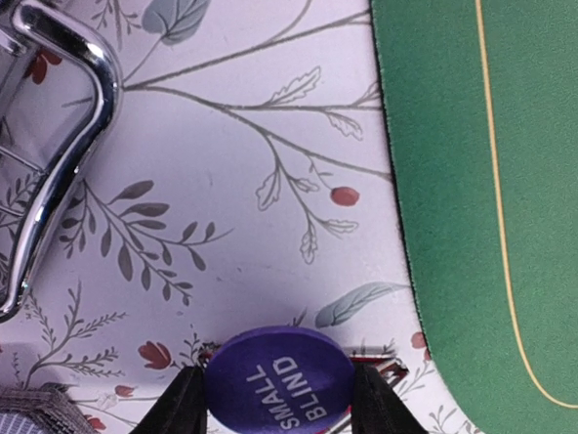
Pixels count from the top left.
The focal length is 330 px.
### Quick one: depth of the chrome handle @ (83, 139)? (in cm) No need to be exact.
7

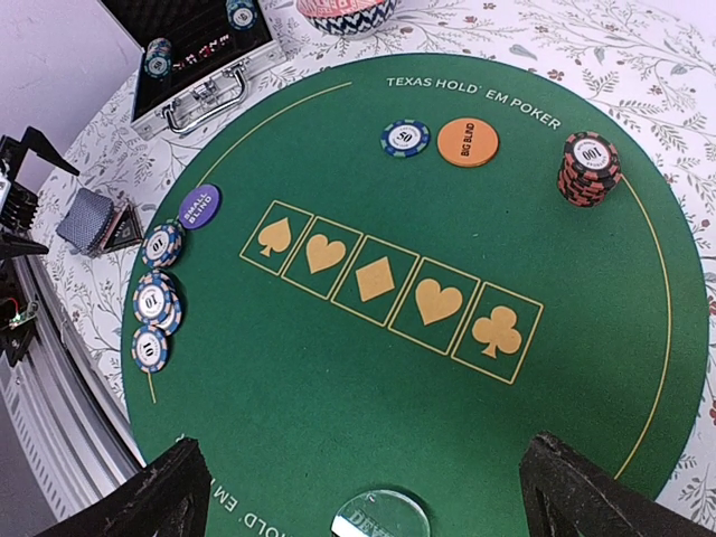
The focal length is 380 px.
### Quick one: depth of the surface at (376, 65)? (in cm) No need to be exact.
35

